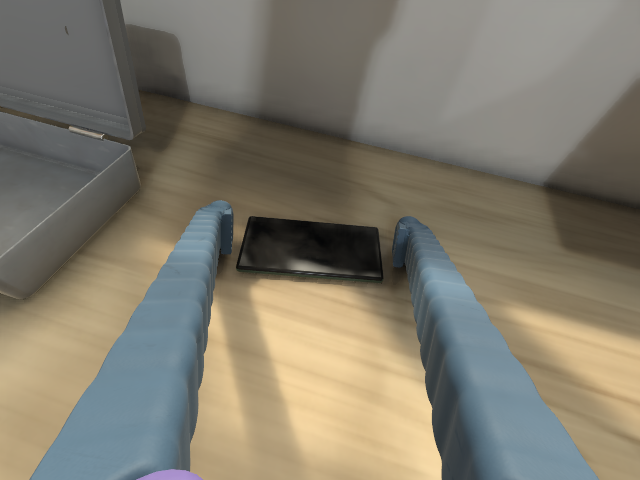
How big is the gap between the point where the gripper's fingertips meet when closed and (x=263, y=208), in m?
0.076

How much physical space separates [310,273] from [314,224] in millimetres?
62

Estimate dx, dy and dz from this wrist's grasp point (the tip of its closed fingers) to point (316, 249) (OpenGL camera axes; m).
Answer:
(0.002, -0.018, 0.004)

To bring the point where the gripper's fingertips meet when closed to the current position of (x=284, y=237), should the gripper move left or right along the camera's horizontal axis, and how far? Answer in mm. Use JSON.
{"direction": "left", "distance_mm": 31}

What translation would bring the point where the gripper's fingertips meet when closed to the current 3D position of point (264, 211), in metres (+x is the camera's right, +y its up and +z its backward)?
(-0.058, 0.024, -0.034)

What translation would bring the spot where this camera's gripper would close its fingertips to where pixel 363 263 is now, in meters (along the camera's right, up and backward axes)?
(0.049, -0.032, 0.009)

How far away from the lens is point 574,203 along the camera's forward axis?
393 mm

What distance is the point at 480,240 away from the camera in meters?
0.338

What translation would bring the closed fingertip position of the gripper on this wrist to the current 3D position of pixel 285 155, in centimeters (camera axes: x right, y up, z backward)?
(-4.2, 10.8, -10.0)

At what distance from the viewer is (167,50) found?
0.412 m

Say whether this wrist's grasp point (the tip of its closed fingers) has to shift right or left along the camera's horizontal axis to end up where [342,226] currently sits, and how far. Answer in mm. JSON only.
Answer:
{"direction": "right", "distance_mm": 30}

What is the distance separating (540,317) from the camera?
284 millimetres

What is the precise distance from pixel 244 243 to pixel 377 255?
0.136m

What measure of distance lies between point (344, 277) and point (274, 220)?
0.099 m

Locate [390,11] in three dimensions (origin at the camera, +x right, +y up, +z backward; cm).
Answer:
(7.5, 24.3, -31.1)

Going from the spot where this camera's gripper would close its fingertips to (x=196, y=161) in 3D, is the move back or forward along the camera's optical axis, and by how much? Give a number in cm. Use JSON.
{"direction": "forward", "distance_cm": 7.7}

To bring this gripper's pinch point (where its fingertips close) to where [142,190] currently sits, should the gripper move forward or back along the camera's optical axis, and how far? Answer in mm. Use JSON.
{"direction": "forward", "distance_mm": 37}

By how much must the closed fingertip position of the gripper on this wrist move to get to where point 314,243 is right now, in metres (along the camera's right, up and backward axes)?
(0.000, -0.012, -0.001)

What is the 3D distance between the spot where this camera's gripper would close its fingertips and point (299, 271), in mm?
47

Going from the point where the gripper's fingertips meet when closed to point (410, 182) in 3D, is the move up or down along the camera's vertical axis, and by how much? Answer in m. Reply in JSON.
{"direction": "up", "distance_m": 0.068}
